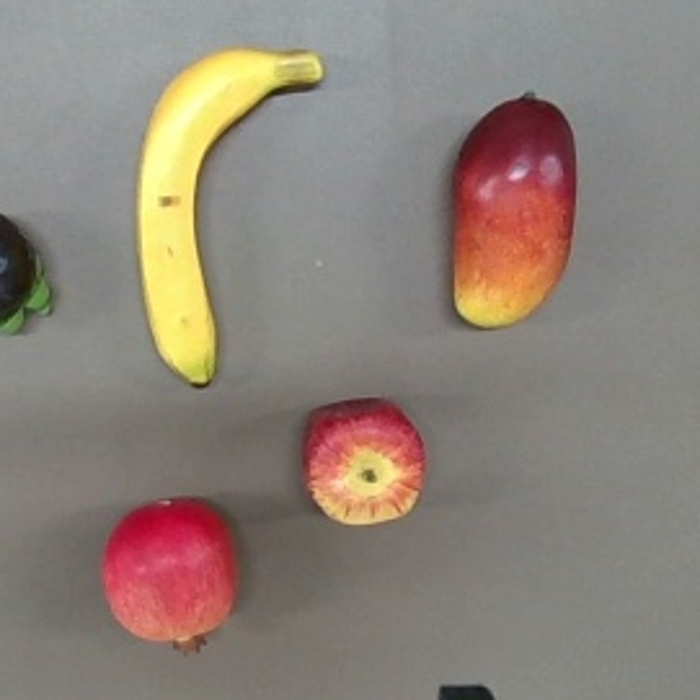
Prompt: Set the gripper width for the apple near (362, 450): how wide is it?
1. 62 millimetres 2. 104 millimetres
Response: 1

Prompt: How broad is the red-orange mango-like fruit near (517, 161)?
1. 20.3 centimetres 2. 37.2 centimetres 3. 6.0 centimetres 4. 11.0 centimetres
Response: 3

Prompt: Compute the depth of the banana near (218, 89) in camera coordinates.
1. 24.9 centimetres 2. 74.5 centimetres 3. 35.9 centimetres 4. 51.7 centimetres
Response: 4

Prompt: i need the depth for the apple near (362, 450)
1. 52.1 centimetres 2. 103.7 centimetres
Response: 1

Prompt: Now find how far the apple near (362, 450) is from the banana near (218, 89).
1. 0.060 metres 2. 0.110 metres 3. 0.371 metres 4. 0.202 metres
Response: 4

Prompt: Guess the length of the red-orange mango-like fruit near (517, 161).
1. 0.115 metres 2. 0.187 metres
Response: 1

